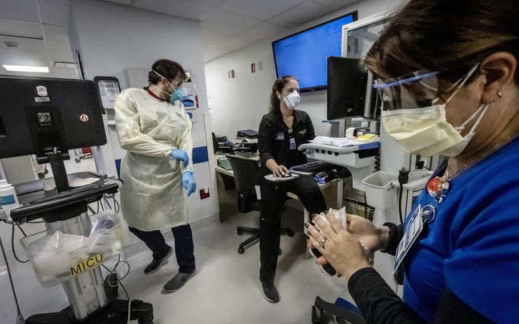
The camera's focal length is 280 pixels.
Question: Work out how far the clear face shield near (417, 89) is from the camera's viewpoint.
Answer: 52.4 centimetres

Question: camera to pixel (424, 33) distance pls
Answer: 46.0 centimetres

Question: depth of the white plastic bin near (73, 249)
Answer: 91.7 centimetres

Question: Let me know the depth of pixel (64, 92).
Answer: 96.8 centimetres

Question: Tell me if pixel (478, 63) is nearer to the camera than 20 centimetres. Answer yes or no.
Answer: no

